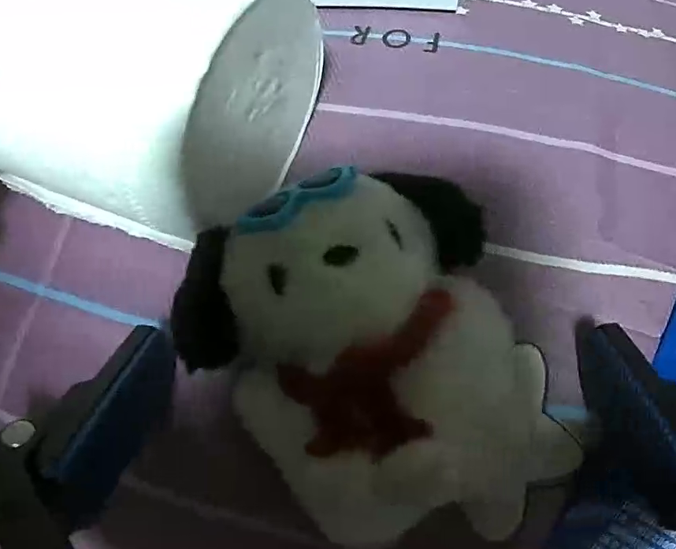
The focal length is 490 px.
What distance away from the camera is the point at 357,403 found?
83mm

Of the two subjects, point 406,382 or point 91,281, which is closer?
point 406,382

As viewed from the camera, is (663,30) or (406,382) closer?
(406,382)

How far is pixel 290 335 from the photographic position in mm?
90

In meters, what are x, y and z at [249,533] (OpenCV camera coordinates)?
(-0.021, 0.062, 0.101)

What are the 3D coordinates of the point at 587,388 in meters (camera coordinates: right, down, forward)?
(0.057, 0.029, 0.101)

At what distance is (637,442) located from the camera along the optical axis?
2.94 inches

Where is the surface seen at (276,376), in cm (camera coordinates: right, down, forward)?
(-1.2, 2.0, 9.1)

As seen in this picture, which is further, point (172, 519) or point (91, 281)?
point (91, 281)

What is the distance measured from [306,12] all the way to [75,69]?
0.07m

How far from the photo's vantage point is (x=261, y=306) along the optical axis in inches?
3.70

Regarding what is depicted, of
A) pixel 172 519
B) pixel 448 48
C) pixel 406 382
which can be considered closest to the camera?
pixel 406 382

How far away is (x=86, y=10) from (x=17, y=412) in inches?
4.46

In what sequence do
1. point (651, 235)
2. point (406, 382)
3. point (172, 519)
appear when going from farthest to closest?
point (651, 235) → point (172, 519) → point (406, 382)

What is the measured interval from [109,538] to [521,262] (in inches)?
5.23

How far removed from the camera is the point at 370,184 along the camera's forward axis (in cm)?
10.1

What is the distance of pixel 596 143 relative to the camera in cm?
14.3

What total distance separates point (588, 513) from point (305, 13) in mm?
150

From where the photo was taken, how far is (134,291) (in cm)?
13.1

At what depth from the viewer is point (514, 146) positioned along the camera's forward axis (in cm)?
14.5

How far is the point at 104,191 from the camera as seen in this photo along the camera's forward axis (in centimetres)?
10.7

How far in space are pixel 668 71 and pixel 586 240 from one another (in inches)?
4.17

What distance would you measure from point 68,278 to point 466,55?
16.2cm
